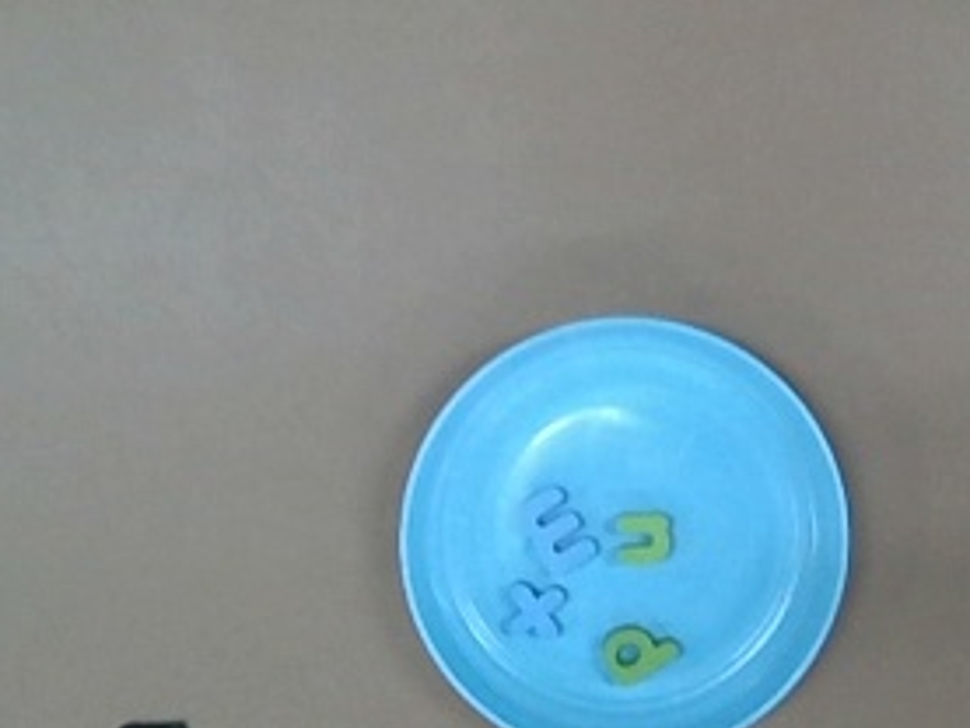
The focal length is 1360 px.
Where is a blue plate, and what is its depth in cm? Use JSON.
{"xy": [621, 516], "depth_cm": 62.4}
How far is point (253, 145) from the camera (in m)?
0.623
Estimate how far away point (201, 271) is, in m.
0.622
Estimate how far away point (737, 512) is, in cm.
62.7
